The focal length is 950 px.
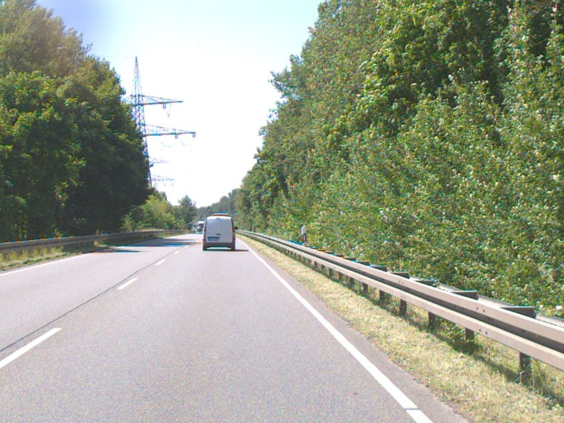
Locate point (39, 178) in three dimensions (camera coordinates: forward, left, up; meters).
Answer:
(49.29, 12.76, 1.63)

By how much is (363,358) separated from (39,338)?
4.30m

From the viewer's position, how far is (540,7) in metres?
16.9

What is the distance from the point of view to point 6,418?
7.36 meters

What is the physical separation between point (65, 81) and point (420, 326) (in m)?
51.4

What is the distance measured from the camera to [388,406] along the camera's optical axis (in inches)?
312

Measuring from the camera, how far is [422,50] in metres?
23.5

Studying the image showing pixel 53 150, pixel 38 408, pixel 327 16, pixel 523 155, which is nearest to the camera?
pixel 38 408

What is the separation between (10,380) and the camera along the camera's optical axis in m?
8.93

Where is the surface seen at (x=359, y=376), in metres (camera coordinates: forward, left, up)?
(9.46, -0.76, -1.57)

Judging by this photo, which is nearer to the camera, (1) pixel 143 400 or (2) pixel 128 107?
(1) pixel 143 400

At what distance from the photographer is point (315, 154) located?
51470 millimetres

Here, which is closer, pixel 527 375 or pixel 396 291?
pixel 527 375

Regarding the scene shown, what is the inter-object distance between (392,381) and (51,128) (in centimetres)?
4237

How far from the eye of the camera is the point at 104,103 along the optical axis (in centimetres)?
6218

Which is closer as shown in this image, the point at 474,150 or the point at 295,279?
the point at 474,150

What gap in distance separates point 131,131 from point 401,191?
168ft

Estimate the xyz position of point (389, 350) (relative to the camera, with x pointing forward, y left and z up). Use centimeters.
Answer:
(1108, -125, -154)

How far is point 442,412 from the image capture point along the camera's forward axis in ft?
25.0

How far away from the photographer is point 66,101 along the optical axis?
50.1 meters

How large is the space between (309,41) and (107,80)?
1449cm

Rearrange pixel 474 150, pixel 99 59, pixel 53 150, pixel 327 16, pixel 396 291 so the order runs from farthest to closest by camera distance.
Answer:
1. pixel 99 59
2. pixel 327 16
3. pixel 53 150
4. pixel 474 150
5. pixel 396 291

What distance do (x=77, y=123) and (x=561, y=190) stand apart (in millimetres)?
52263
